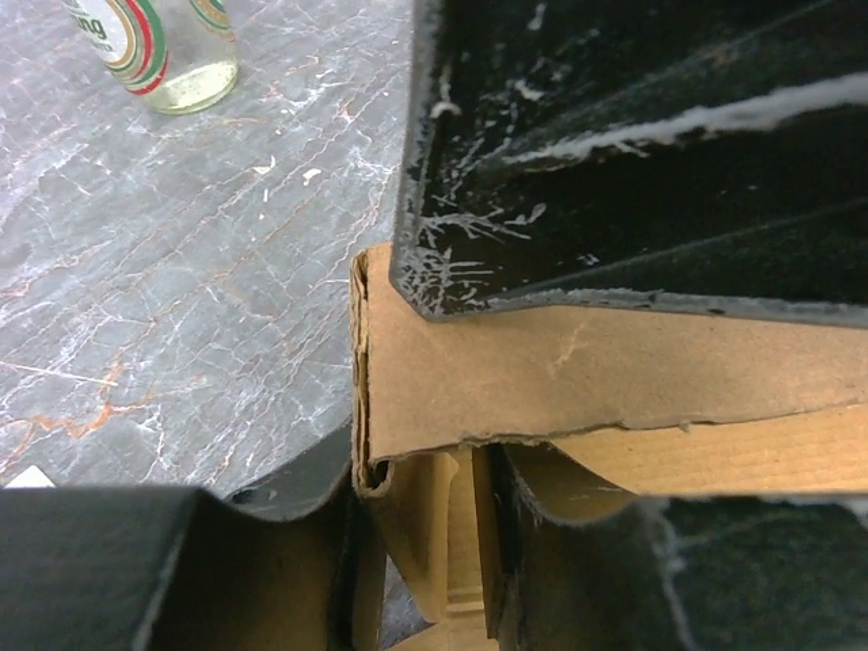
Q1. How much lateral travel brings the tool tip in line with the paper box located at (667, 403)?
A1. 3.8 centimeters right

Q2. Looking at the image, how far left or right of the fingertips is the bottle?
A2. 12.5 centimeters left

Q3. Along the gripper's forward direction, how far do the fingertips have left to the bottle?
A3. 17.6 centimeters

